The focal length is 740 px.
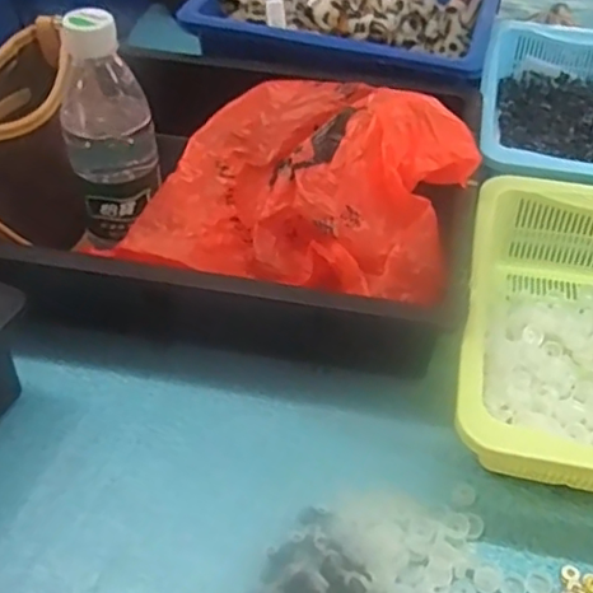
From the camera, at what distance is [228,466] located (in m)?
0.514

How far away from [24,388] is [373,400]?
0.834ft

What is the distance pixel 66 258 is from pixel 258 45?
35.6 cm

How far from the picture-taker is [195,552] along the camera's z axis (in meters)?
0.469

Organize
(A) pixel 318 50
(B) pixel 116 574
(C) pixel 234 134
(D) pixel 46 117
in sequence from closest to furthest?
(B) pixel 116 574
(D) pixel 46 117
(C) pixel 234 134
(A) pixel 318 50

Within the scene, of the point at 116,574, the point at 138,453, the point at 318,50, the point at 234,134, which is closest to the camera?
the point at 116,574

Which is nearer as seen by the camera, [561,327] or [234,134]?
[561,327]

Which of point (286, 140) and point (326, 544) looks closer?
point (326, 544)

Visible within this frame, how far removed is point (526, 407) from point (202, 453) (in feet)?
0.749

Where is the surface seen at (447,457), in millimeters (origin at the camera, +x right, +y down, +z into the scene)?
(108, 115, 525)

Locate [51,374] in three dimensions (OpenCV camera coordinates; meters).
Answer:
(-0.179, 0.057, 0.562)

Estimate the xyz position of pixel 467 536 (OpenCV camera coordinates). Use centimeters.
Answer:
(11.0, 15.3, 47.0)

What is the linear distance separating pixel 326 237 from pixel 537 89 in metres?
0.411

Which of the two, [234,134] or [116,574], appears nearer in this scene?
[116,574]

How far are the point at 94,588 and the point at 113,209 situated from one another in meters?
0.261

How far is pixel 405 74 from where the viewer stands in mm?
723

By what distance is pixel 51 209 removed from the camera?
23.74 inches

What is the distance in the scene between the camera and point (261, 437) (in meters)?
0.533

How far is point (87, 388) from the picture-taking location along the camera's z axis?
55.9 centimetres

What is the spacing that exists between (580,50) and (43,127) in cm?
59.9

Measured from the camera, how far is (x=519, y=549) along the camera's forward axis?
1.542ft

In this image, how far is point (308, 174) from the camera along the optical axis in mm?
595

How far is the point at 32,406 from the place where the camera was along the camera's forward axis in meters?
0.546
